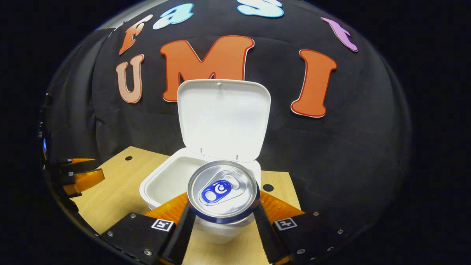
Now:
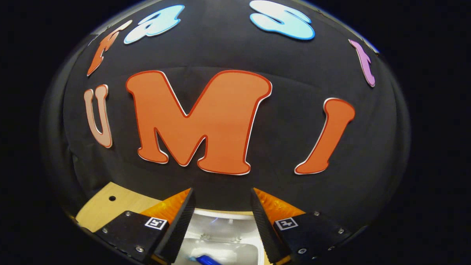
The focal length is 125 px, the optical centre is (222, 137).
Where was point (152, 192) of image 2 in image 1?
[167, 142]
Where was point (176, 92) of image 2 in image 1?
[195, 49]
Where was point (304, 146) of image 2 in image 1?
[292, 83]
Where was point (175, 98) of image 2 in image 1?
[194, 53]
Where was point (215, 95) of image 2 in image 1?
[219, 48]
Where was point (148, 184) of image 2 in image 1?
[166, 131]
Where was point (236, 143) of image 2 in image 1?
[235, 77]
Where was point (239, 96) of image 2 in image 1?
[234, 48]
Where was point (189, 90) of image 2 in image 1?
[203, 48]
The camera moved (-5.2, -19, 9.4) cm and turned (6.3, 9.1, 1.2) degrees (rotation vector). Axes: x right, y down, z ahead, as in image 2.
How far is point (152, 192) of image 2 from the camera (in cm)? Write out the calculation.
Match in image 1: (167, 142)
Lens distortion: too large to triangulate
Depth by eye ≈ 45.9 cm
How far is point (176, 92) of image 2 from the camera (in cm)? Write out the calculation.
Match in image 1: (195, 49)
Lens distortion: too large to triangulate
Depth by eye ≈ 25.1 cm
